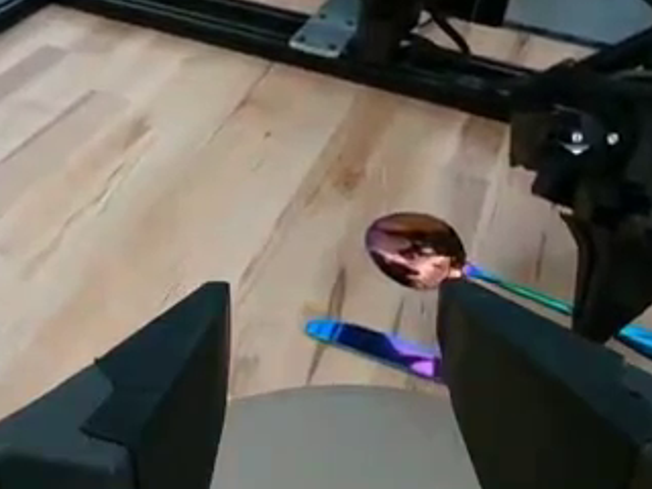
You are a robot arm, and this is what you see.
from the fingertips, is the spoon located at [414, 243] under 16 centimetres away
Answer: No.
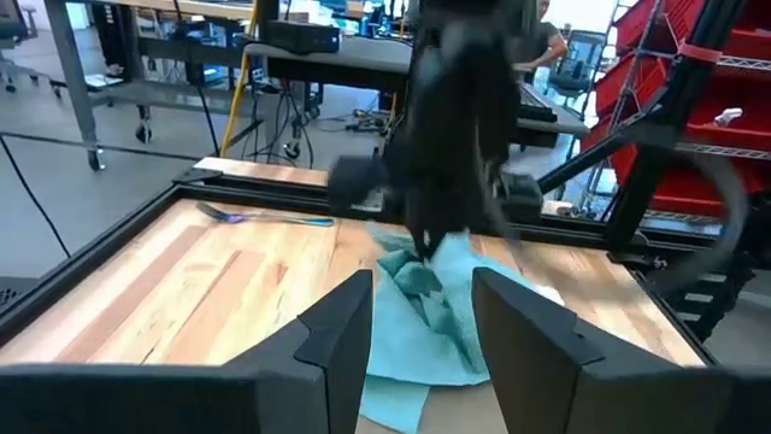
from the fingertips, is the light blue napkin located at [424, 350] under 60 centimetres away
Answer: Yes.
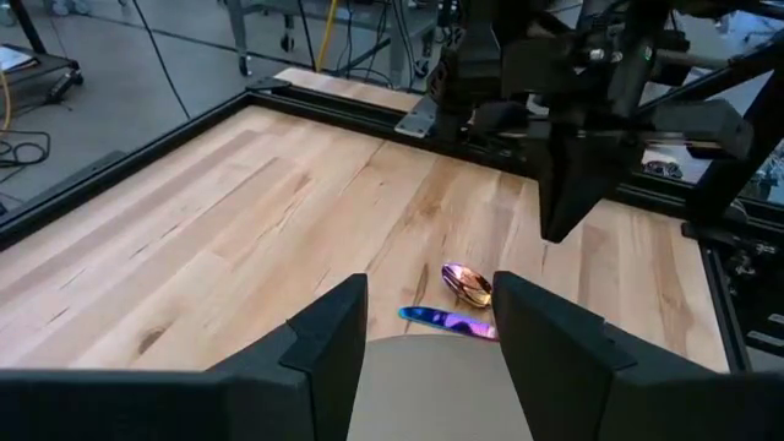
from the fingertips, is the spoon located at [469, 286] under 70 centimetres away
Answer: Yes.
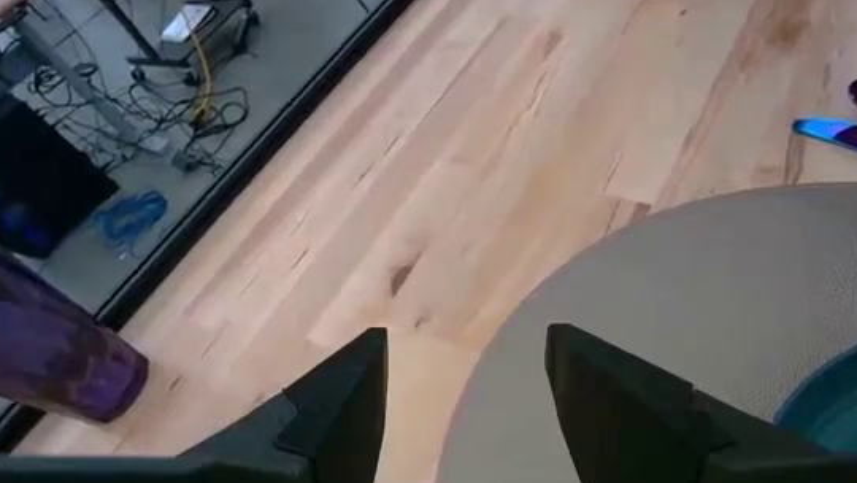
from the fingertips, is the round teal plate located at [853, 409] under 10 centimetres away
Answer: No.
